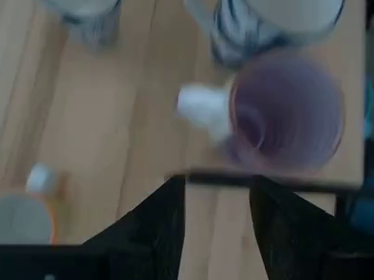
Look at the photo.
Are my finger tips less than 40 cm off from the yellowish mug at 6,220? Yes.
